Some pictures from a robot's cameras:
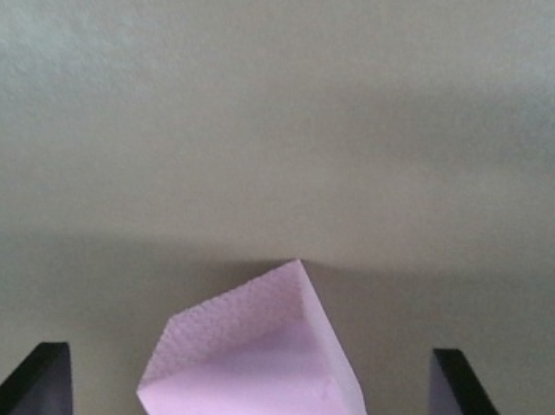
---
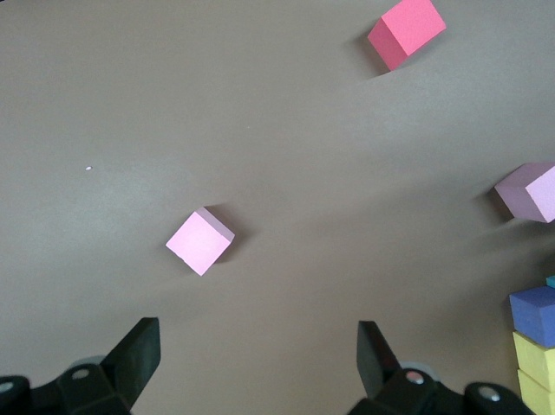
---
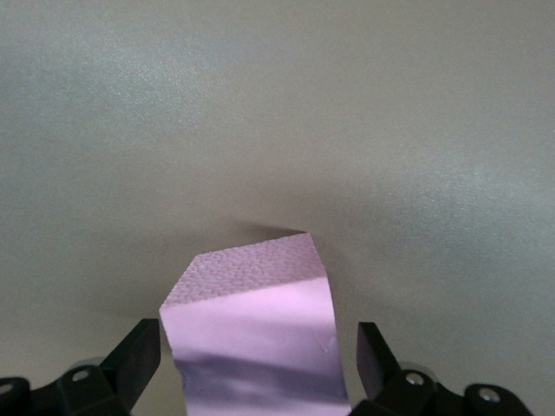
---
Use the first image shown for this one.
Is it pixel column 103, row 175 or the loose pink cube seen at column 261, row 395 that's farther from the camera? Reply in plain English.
For pixel column 103, row 175 versus the loose pink cube seen at column 261, row 395, the deeper object is pixel column 103, row 175.
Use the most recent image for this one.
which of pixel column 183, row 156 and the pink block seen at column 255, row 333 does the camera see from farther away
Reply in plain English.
Of pixel column 183, row 156 and the pink block seen at column 255, row 333, the more distant from the viewpoint is pixel column 183, row 156.
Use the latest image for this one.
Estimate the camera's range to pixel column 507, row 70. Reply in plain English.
Pixel column 507, row 70 has a depth from the camera of 16.1 cm.
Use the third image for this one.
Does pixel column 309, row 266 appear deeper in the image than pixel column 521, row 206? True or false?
False
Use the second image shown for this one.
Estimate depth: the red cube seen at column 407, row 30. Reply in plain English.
Relative to the camera, the red cube seen at column 407, row 30 sits at a depth of 41.5 cm.
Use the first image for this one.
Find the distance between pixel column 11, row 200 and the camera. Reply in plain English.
The z-distance from the camera to pixel column 11, row 200 is 25.0 cm.
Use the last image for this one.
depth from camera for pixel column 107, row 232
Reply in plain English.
Pixel column 107, row 232 appears at a camera distance of 17.2 cm.
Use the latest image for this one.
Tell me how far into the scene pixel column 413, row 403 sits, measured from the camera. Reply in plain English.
Along the camera's viewing axis, pixel column 413, row 403 is 9.3 cm out.
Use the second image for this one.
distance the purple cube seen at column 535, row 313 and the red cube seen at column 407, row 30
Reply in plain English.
The vector from the purple cube seen at column 535, row 313 to the red cube seen at column 407, row 30 has a length of 42.4 cm.
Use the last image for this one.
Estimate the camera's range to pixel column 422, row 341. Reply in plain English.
Measured from the camera, pixel column 422, row 341 is 18.4 cm away.
